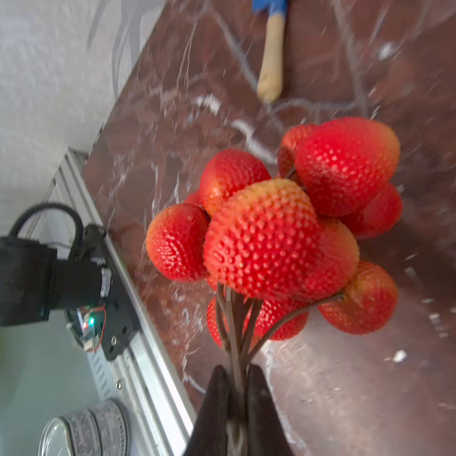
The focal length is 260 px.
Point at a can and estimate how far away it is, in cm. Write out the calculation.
Position in the image: (89, 431)
Edge pixels: (45, 427), (127, 427)
Span in pixels = 127 - 45 = 82 px
True span: about 8.7 cm
Depth = focal length * true span / span in pixels = 260 * 8.7 / 82 = 27.6 cm
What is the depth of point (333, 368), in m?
0.194
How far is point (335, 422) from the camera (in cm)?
18.8
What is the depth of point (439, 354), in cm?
16.2
